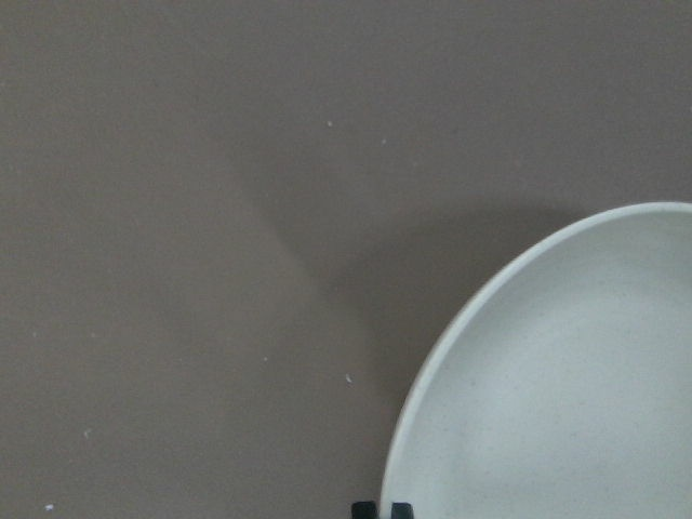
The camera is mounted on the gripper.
* **straight-line distance the spot at pixel (261, 478) to the spot at pixel (184, 185) (cm):** 10.9
* **straight-line distance the spot at pixel (444, 356) to the spot at pixel (253, 477) (cm):** 8.2
* **straight-line distance the spot at pixel (120, 478) to the spot at pixel (145, 76) (cm):** 13.9
* **depth to the spot at pixel (261, 478) (cm):** 18.3
* **the spot at pixel (444, 356) z-depth (cm):** 17.7
* **sensor-to-spot at pixel (256, 500) distance (cm):** 18.4
* **distance from camera to the spot at pixel (253, 477) (cm):** 18.3
